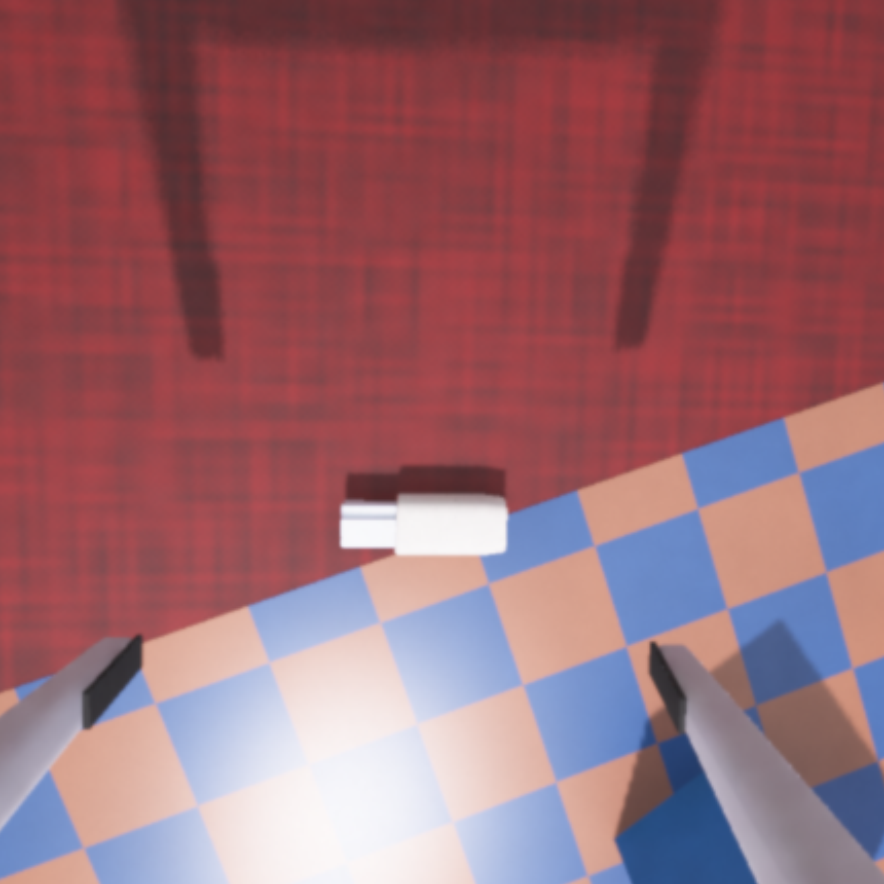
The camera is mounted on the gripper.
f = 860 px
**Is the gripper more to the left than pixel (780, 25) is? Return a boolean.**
true

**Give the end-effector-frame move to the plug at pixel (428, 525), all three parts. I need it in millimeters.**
3 millimetres right; 9 millimetres up; 65 millimetres forward

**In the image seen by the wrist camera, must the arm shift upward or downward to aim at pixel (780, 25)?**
up

